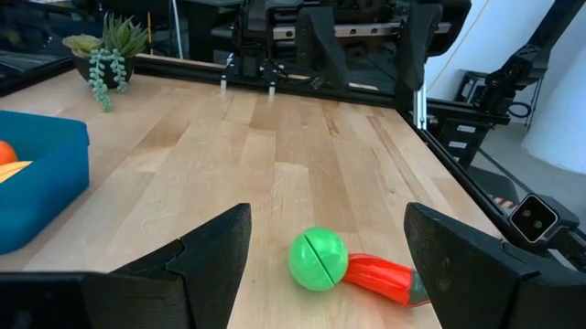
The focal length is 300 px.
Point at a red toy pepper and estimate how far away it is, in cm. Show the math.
Pixel: (375, 273)
Edges: (382, 294), (395, 263)
Size in pixels = √((395 − 382)² + (294 − 263)²) = 34 px
Real size ≈ 2.7 cm
Distance = focal length × real size ÷ size in pixels = 300 × 2.7 ÷ 34 = 23.8 cm
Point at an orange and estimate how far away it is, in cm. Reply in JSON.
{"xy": [9, 156], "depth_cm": 28.4}
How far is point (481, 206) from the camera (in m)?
0.401
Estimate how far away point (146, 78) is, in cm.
62.0
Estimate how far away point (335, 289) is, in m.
0.249
